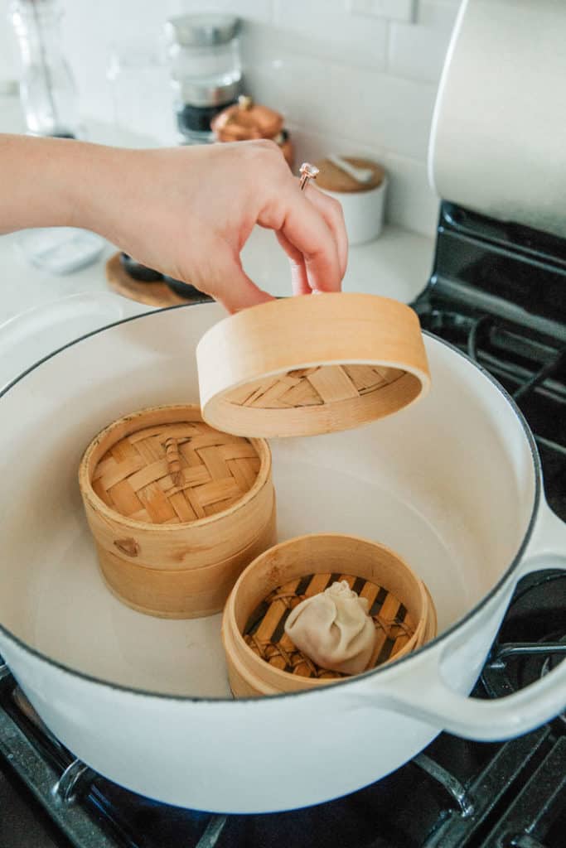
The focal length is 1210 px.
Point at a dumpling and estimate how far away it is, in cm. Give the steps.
Position in the image: (333, 629)
Edge pixels: (303, 600), (368, 662)
Apparent size = √((368 − 303)² + (662 − 600)²) = 90 px
Physical size ≈ 4.2 cm
Depth = focal length × physical size / apparent size = 1210 × 4.2 / 90 = 56.5 cm
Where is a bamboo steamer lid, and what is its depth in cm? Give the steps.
Position in the image: (311, 365)
Edge pixels: (199, 383), (423, 349)
Apparent size = √((423 − 199)² + (383 − 349)²) = 227 px
Physical size ≈ 10.2 cm
Depth = focal length × physical size / apparent size = 1210 × 10.2 / 227 = 54.4 cm
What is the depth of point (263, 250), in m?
0.842
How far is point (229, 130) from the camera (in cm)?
82.6
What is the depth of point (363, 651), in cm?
57.5
